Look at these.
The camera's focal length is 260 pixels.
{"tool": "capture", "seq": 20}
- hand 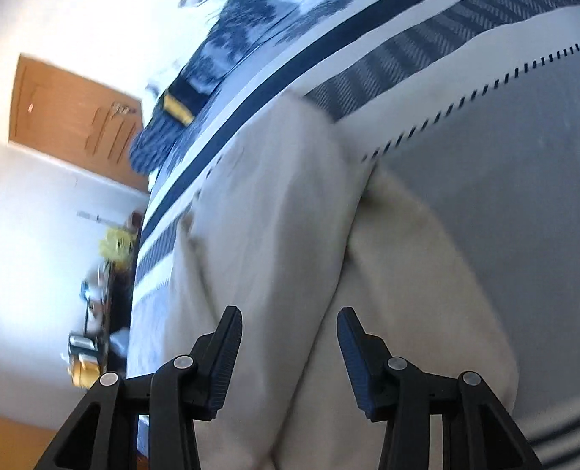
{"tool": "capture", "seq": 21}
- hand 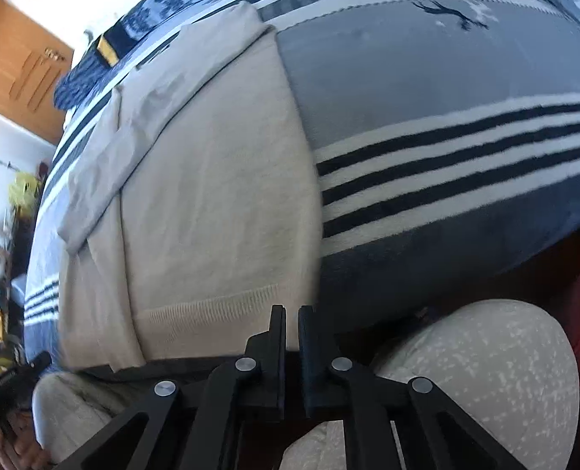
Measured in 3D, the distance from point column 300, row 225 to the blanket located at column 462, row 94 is 19.5 centimetres.
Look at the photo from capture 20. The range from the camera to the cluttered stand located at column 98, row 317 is 122.6 centimetres.
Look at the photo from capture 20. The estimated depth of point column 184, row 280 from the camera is 35.5 centimetres.
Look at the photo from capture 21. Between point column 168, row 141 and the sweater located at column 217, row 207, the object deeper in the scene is point column 168, row 141.
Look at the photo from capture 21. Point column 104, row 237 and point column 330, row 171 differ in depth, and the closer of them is point column 330, row 171.
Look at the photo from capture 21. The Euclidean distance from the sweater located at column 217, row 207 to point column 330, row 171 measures 9.8 centimetres.
